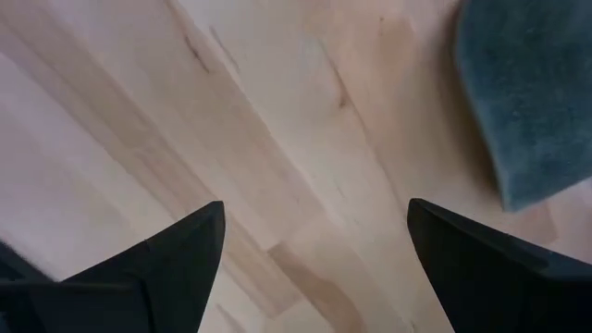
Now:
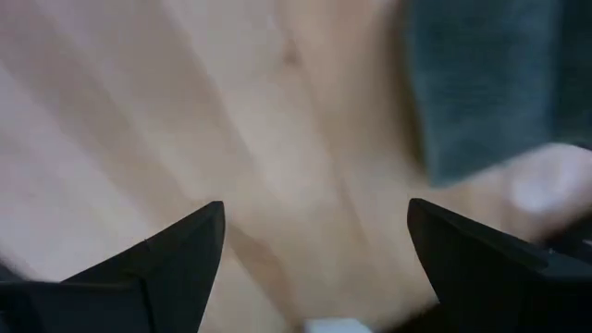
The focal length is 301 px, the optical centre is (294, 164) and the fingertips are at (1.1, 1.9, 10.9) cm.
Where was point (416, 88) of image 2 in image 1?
[479, 114]
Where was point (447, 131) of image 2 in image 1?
[518, 155]
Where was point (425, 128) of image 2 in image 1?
[494, 153]
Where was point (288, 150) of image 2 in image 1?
[347, 185]
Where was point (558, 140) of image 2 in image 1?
out of view
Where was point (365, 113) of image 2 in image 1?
[424, 143]
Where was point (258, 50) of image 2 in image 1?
[312, 100]
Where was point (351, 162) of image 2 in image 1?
[415, 192]
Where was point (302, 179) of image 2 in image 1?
[364, 213]
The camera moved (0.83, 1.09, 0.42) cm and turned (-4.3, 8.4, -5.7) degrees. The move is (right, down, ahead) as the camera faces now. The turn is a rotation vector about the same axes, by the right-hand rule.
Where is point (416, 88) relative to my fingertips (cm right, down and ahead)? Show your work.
Match in image 1: (479, 114)
Lens distortion: small
With the camera's turn undone = (479, 114) rotated by (4.3, -8.4, 5.7) degrees = (429, 111)
Shift in y = 111 - 88 = 23 px
Pixels from centre = 111 - 164 = -53 px
Depth = (focal length × move down - pixels from centre × move ahead) / shift = (301 × 1.09 - (-53) × 0.42) / 23 = (328.09 - (-22.26)) / 23 = 350.35 / 23 = 15.2 cm
Right of the camera = (x - centre x) × depth / focal length = (416 - 294) × 15.2 / 301 = 6.2 cm
Down from the camera = (y - centre y) × depth / focal length = (88 - 164) × 15.2 / 301 = -3.8 cm
Offset = (right, down, depth) - fingertips = (6.2, -3.8, 15.2) - (1.1, 1.9, 10.9) = (5.1, -5.7, 4.3) cm
Between the fingers? no
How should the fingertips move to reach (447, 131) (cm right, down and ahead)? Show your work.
Match in image 1: (518, 155)
Lens distortion: small
With the camera's turn undone = (518, 155) rotated by (4.3, -8.4, 5.7) degrees = (457, 152)
Shift in y = 152 - 131 = 21 px
Pixels from centre = 152 - 164 = -12 px
Depth = (focal length × move down - pixels from centre × move ahead) / shift = (301 × 1.09 - (-12) × 0.42) / 21 = (328.09 - (-5.04)) / 21 = 333.13 / 21 = 15.9 cm
Right of the camera = (x - centre x) × depth / focal length = (447 - 294) × 15.9 / 301 = 8.1 cm
Down from the camera = (y - centre y) × depth / focal length = (131 - 164) × 15.9 / 301 = -1.7 cm
Offset = (right, down, depth) - fingertips = (8.1, -1.7, 15.9) - (1.1, 1.9, 10.9) = (7.0, -3.6, 5.0) cm
Between the fingers? no
